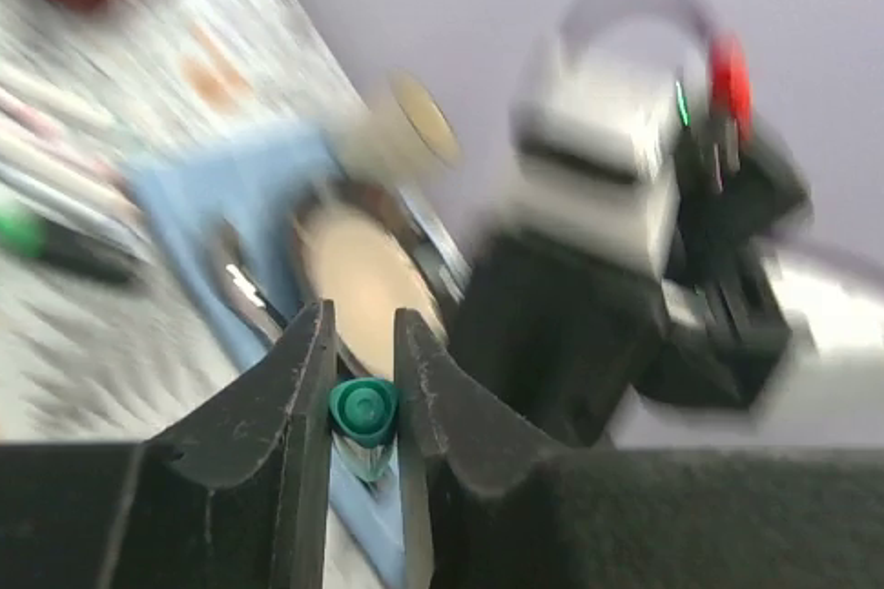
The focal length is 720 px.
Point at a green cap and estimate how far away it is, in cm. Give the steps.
Pixel: (361, 405)
Opposite edges: (363, 378), (363, 445)
Size in pixels = 445 - 378 = 67 px
True size: about 1.1 cm
Distance = focal length * true size / size in pixels = 720 * 1.1 / 67 = 11.8 cm
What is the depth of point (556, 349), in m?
0.234
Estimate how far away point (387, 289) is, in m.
0.599
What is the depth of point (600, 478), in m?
0.033
